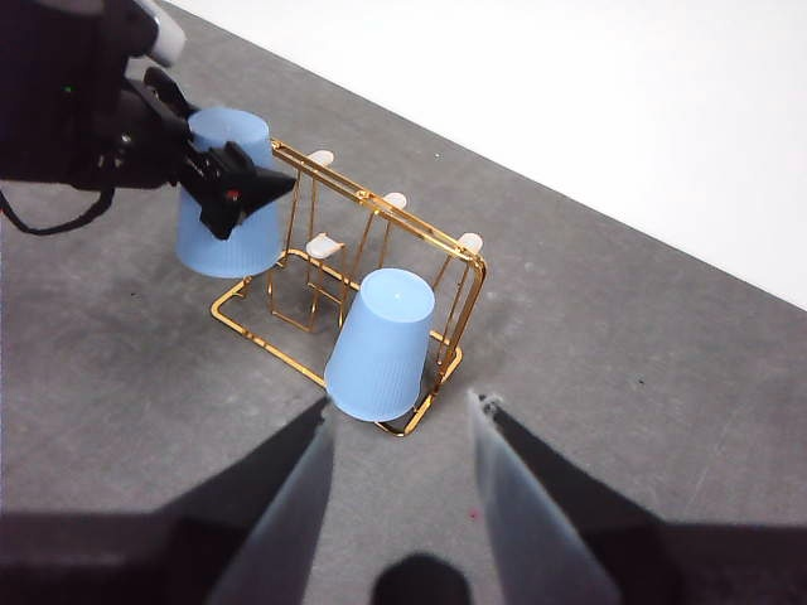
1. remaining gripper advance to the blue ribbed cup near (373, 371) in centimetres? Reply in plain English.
About 27.1 cm.
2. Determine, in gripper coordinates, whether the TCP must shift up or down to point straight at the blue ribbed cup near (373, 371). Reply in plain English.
Go down.
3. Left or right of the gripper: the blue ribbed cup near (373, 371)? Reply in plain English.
The blue ribbed cup near (373, 371)? left.
